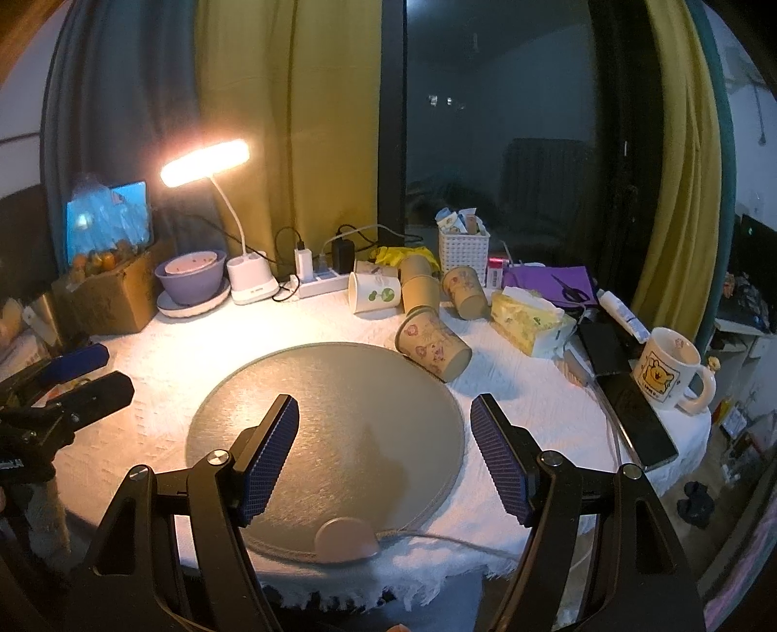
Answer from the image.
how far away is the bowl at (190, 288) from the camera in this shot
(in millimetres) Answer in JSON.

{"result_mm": 495}

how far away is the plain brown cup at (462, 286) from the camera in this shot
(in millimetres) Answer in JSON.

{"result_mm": 492}

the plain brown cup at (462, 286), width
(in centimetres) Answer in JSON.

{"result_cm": 5.6}

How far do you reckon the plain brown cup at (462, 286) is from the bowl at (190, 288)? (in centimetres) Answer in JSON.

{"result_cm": 51.4}

